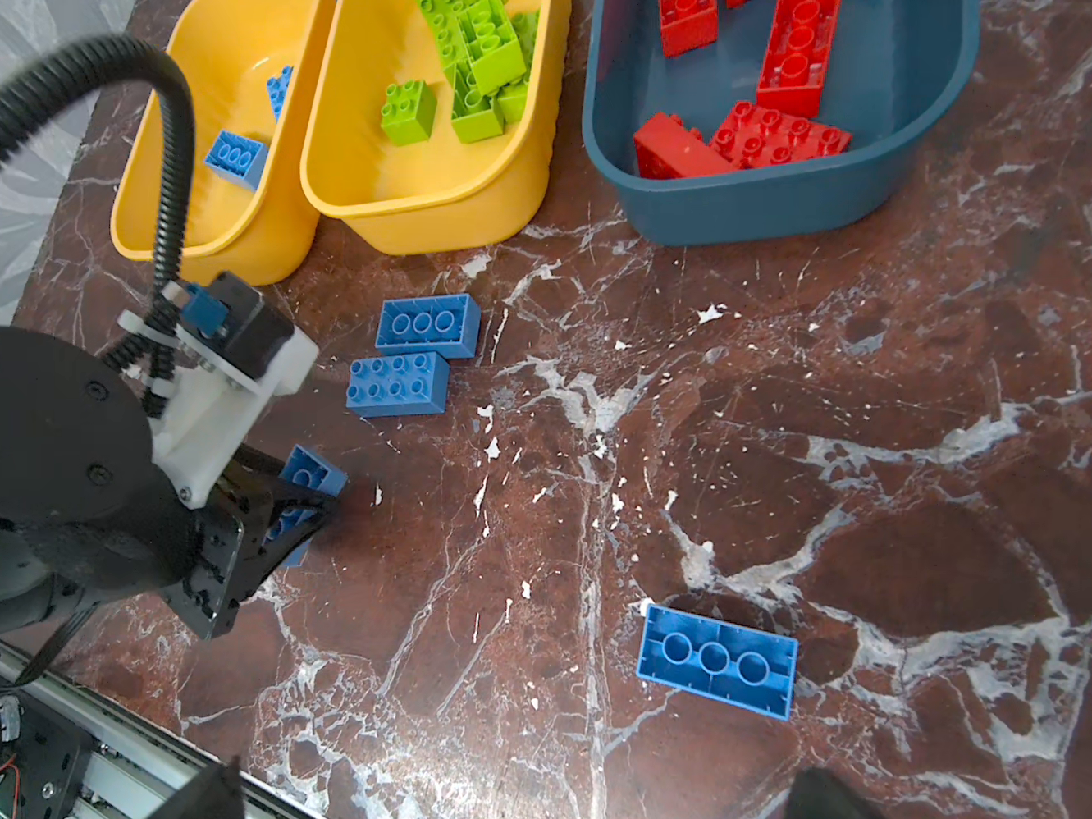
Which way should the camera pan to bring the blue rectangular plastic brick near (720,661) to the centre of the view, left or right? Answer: right
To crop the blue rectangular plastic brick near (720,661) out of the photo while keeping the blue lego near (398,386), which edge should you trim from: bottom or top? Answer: bottom
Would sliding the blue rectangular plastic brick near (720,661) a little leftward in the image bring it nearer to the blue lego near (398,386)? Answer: yes
